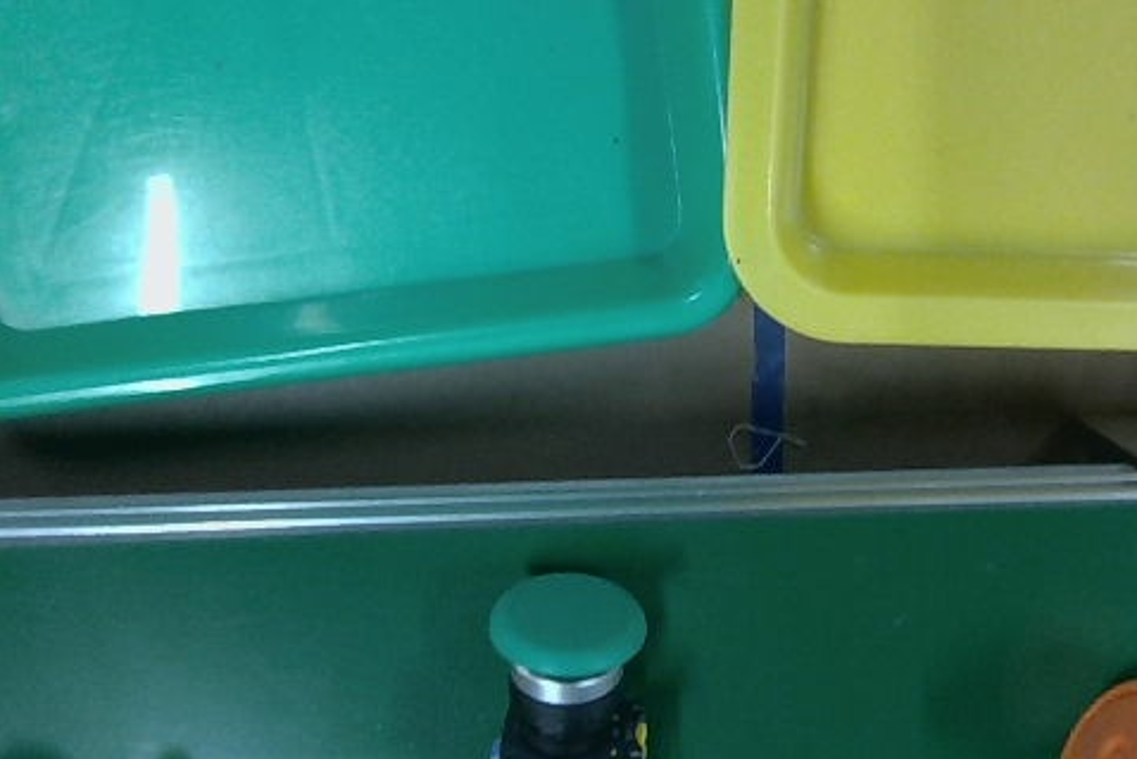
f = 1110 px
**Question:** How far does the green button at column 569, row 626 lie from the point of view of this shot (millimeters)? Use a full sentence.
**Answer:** From the viewpoint of this photo, the green button at column 569, row 626 is 277 mm away.

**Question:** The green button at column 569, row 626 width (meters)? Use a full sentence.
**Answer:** The width of the green button at column 569, row 626 is 0.039 m.

